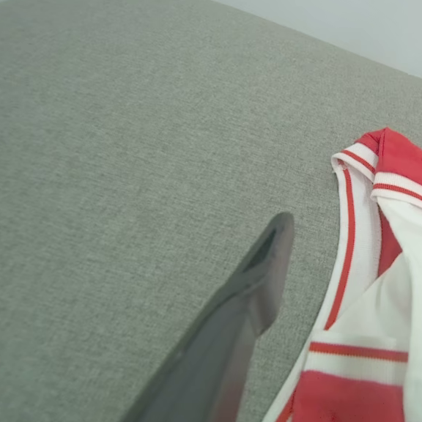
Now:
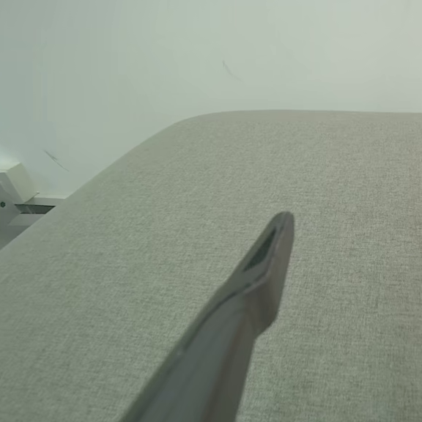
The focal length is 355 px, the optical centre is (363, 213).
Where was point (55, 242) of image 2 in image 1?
out of view
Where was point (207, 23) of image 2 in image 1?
out of view
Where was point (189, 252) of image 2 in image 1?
[59, 170]
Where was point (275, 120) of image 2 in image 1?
[230, 20]
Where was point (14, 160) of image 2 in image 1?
out of view
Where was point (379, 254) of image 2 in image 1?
[333, 242]
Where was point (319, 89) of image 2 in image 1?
[292, 2]
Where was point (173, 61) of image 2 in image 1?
out of view
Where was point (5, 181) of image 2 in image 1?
out of view
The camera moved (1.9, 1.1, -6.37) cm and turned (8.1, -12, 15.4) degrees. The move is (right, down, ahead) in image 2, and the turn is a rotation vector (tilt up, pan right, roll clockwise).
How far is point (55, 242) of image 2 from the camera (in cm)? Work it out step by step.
In image 1: out of view, so can't triangulate
Depth by eye ≈ 28.1 cm
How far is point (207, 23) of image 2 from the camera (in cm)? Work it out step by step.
In image 1: out of view, so can't triangulate
Depth by eye ≈ 60.6 cm
